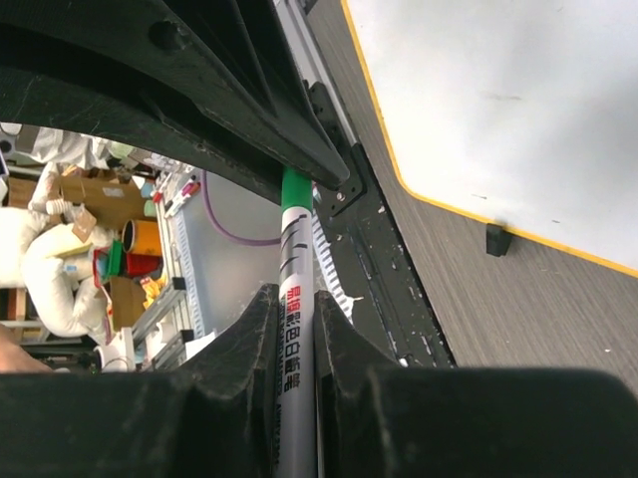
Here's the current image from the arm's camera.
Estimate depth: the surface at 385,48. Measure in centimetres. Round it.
About 35 cm
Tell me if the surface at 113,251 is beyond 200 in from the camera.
No
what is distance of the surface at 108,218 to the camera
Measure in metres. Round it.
About 2.96 m
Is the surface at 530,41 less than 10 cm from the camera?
No
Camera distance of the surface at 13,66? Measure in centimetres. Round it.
About 10 cm
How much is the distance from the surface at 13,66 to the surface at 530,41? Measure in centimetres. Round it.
About 26 cm
